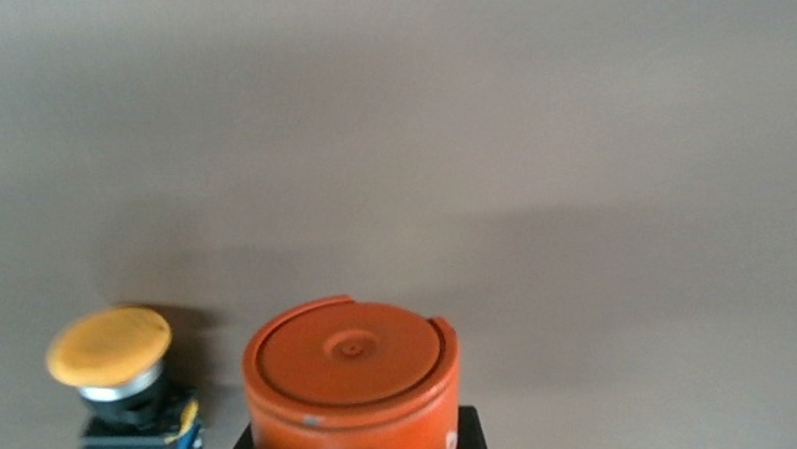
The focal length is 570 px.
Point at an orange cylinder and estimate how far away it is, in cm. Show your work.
Location: (350, 383)
Edge pixels: (253, 432), (456, 432)
Apparent span = 456 - 253 = 203 px
True span ~ 4.2 cm
Depth = focal length * true span / apparent span = 570 * 4.2 / 203 = 11.8 cm
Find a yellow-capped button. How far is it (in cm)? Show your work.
Location: (112, 346)
Edge pixels: (50, 347), (166, 347)
Apparent span = 166 - 50 = 116 px
True span ~ 4.1 cm
Depth = focal length * true span / apparent span = 570 * 4.1 / 116 = 20.1 cm
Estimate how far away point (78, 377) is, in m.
0.196
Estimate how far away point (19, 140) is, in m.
0.191
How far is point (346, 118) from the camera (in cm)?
18.8
